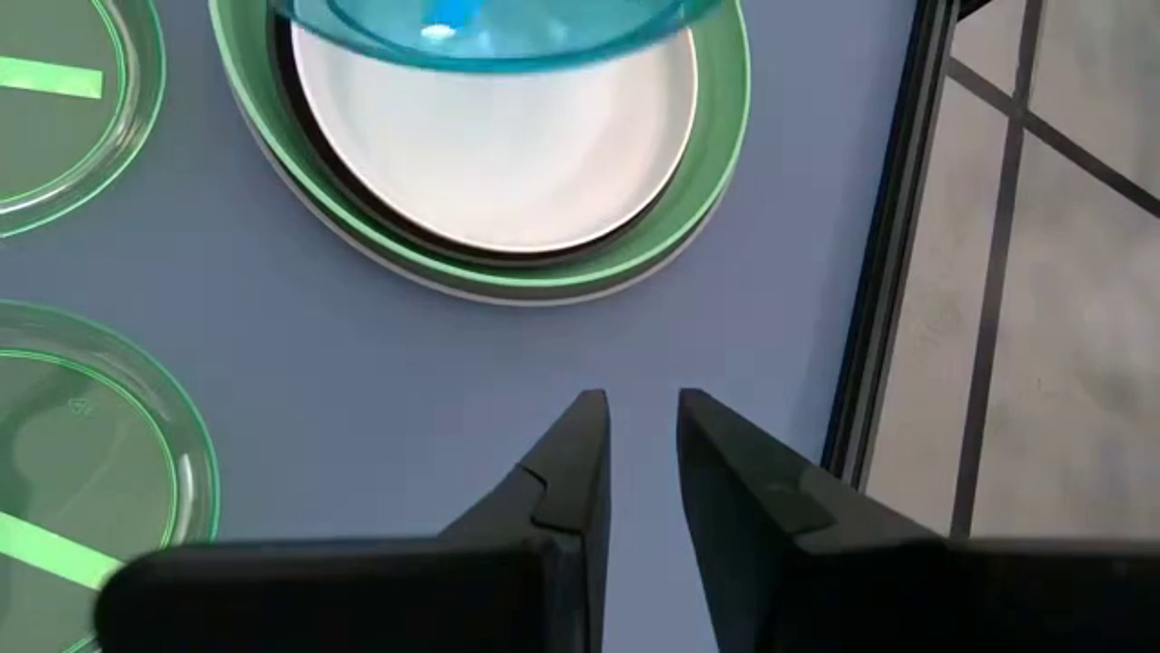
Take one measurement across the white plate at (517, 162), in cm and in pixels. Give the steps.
Real size ≈ 16.8 cm
Edges: (329, 138), (686, 143)
Apparent size = √((686 − 329)² + (143 − 138)²) = 357 px
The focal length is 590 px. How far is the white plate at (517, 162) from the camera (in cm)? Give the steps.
Distance from the camera = focal length × real size ÷ apparent size = 590 × 16.8 ÷ 357 = 27.8 cm
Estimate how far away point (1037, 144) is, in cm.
189.6
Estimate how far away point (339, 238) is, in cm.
26.9
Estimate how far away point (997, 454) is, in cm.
171.2
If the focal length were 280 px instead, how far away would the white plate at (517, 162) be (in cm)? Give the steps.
Distance from the camera = focal length × real size ÷ apparent size = 280 × 16.8 ÷ 357 = 13.2 cm
